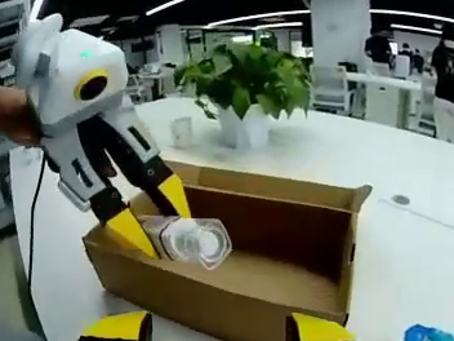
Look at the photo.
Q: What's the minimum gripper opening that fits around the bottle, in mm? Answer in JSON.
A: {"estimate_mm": 29}
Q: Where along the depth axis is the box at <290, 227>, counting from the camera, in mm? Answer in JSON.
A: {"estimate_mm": 340}
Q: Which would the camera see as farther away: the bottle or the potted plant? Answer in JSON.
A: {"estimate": "potted plant"}
